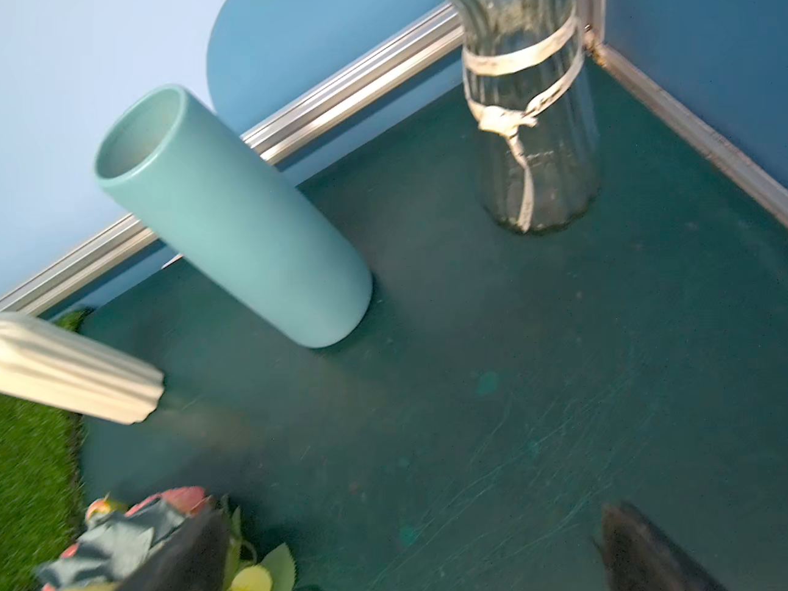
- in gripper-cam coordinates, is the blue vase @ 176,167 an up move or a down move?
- To line up on the blue vase @ 176,167, the camera view shows the gripper should go up.
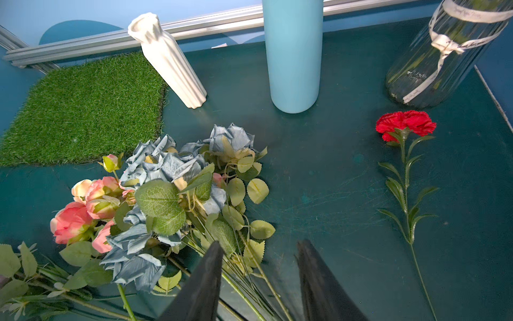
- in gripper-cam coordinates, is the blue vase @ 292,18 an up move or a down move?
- To line up on the blue vase @ 292,18, the camera view shows the gripper should go up.
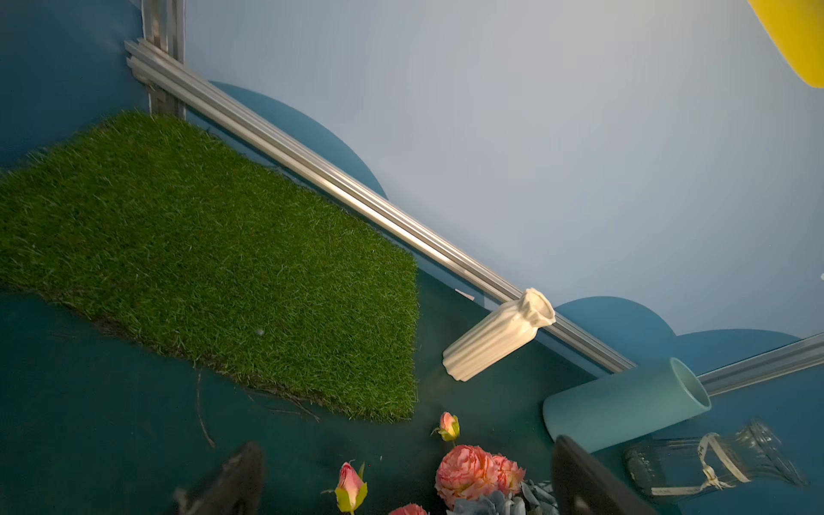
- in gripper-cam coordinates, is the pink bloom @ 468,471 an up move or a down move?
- To line up on the pink bloom @ 468,471, the camera view shows the gripper should go down.
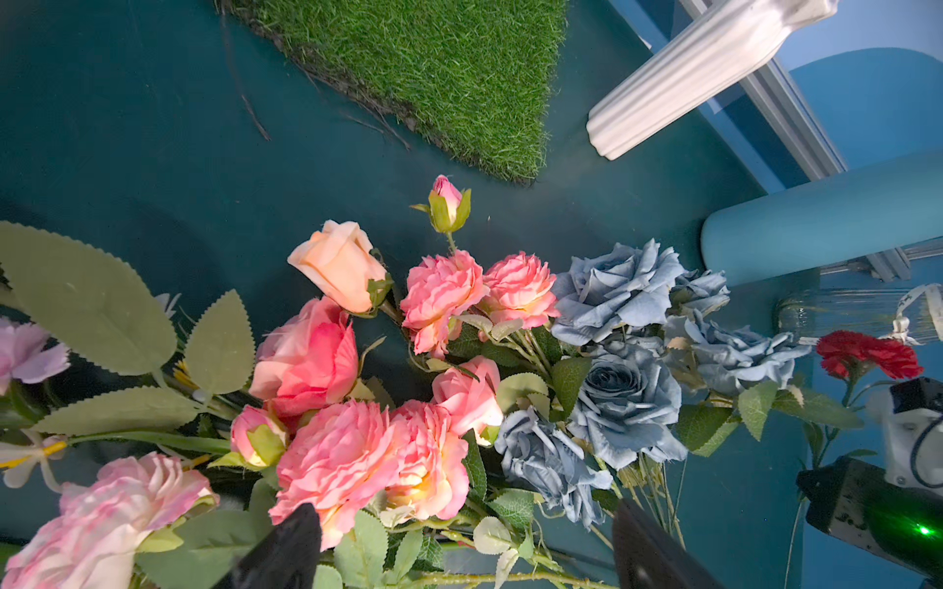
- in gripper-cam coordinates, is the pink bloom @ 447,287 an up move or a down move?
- To line up on the pink bloom @ 447,287, the camera view shows the gripper should go up.
